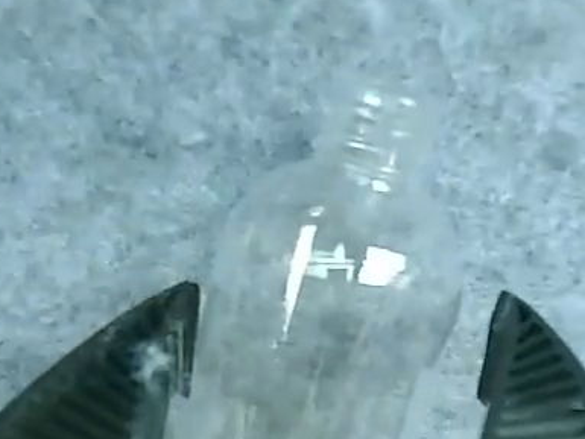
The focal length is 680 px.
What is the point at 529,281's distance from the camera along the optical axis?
0.474 ft

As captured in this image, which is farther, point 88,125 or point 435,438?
point 435,438

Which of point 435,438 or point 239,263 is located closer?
point 239,263

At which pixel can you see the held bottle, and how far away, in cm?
(368, 205), 13.1 cm

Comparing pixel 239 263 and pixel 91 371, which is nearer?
pixel 91 371

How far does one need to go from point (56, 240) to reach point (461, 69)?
3.33 inches

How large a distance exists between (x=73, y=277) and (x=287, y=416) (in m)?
0.053

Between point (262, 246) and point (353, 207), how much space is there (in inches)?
0.75

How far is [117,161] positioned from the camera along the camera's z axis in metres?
0.129

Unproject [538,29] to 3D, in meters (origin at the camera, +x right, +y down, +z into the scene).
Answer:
(0.045, -0.035, 0.127)

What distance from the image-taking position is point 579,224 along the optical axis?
14.1cm

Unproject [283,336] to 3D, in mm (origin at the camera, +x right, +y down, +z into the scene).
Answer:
(-2, 23, 139)

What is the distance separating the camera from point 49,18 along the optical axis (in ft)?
0.391

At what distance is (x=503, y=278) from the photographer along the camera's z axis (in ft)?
0.472

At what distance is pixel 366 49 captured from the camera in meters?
0.125

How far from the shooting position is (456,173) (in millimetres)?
135

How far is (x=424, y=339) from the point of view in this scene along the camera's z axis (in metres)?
0.142
